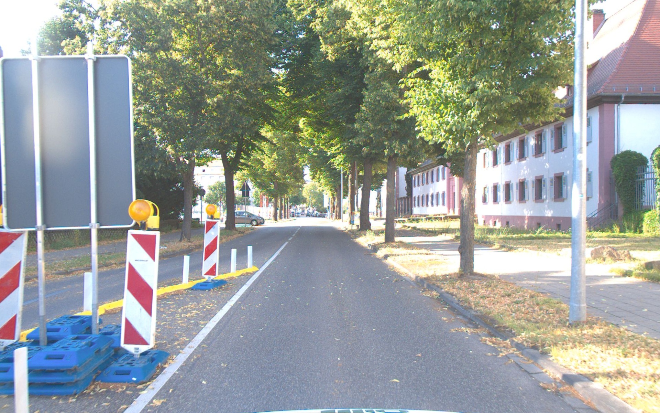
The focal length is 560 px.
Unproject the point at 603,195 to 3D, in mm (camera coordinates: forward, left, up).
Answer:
(29844, -14404, 385)

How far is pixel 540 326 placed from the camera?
276 inches

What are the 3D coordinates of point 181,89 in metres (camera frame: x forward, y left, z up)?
(20.67, 5.74, 4.02)

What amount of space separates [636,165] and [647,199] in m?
3.64

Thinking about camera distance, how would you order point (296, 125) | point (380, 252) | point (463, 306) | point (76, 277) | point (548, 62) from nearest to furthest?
1. point (463, 306)
2. point (548, 62)
3. point (76, 277)
4. point (380, 252)
5. point (296, 125)

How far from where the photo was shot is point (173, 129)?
21599 millimetres

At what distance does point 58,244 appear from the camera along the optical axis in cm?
1960

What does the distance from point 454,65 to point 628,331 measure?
5.56 meters

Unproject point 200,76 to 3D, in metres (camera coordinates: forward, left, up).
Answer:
(22.82, 5.53, 4.96)

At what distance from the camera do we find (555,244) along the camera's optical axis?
20.6 m

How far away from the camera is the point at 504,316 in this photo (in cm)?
754

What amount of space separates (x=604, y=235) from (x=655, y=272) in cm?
1477

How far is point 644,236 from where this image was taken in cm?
2394

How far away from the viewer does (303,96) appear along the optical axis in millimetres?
33108

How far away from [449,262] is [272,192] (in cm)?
5977

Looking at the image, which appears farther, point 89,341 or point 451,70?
point 451,70

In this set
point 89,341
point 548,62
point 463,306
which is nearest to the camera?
point 89,341

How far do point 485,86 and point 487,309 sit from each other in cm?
429

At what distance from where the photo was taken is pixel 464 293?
9635 millimetres

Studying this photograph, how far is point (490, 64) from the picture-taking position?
10373mm

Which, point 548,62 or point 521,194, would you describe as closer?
point 548,62

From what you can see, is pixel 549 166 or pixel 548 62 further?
pixel 549 166

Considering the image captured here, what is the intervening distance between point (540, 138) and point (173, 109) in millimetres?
26419
